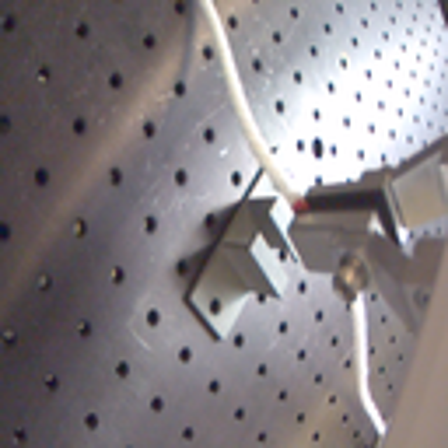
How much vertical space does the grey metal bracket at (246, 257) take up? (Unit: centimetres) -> 2.9
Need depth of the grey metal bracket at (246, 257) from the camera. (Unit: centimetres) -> 18.2
